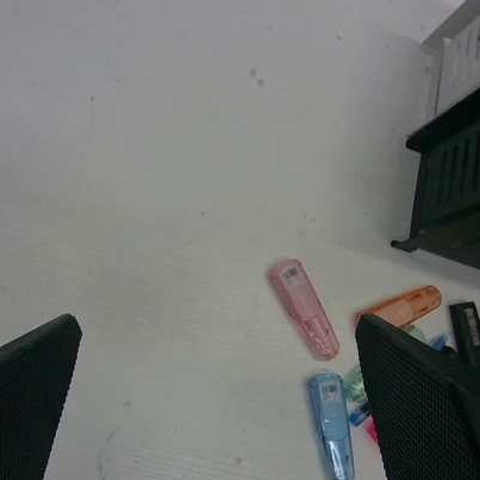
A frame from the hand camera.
(1) So how far away from us is the pink highlighter at (290, 279) in this picture? Report lengths in meters. Round it.
Solution: 0.36 m
(2) What would a ruler say the pink highlighter at (290, 279) is, lengthwise? Report lengths in meters. Round it.
Solution: 0.09 m
(3) narrower than 0.04 m, the pink highlighter at (290, 279)? Answer yes or no.
Solution: Yes
(4) Where along the depth axis is the orange highlighter at (400, 311), counting from the camera? Report lengths in meters. Round it.
Solution: 0.39 m
(5) Work out how far the pink highlighter at (290, 279) is from the orange highlighter at (400, 311). Report lengths in meters. Round it.
Solution: 0.10 m
